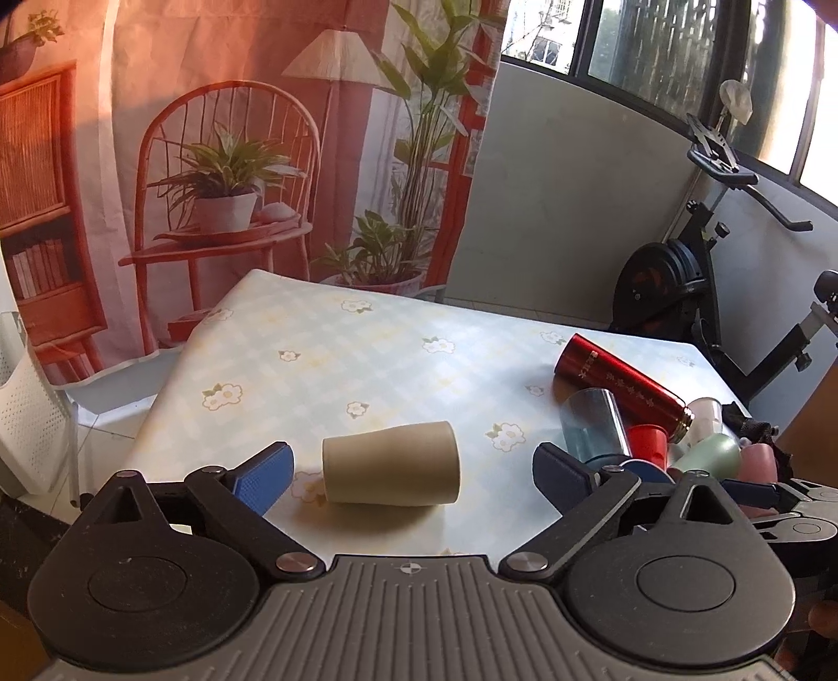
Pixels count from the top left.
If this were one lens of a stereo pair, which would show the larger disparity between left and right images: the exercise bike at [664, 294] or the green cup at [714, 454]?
the green cup

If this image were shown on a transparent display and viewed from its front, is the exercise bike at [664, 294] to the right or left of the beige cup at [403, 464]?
right

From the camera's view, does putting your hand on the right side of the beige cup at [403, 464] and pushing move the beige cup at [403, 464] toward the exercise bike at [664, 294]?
no

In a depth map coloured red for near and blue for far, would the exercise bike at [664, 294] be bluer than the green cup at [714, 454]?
yes

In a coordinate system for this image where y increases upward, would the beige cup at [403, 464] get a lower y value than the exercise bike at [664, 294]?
yes

